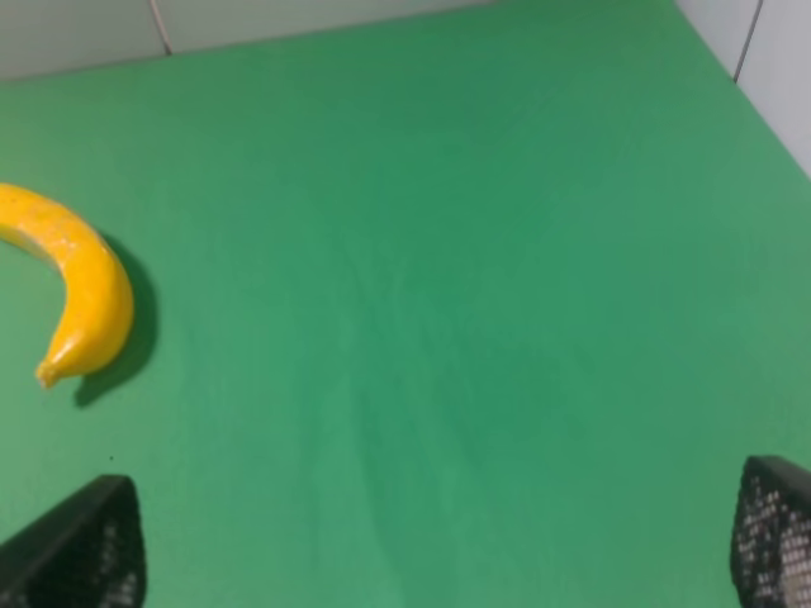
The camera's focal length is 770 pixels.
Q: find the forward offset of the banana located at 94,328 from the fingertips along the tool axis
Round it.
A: 29 centimeters
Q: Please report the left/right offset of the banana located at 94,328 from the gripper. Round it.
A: left: 16 centimeters
